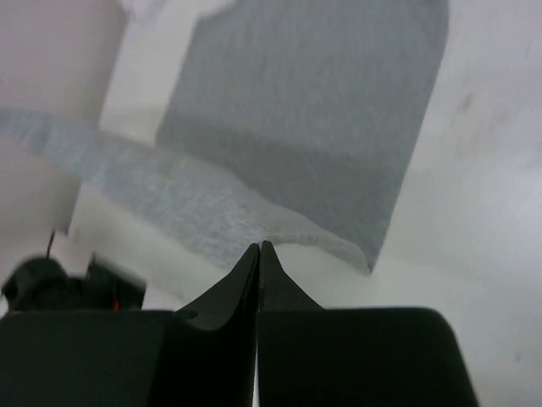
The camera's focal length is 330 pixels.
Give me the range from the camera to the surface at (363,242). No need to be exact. Around 32 cm
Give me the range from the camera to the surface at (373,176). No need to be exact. Around 33 cm
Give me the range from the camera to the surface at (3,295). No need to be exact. Around 46 cm
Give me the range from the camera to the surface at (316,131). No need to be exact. Around 38 cm
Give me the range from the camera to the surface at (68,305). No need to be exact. Around 47 cm
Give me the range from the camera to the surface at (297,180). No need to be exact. Around 39 cm
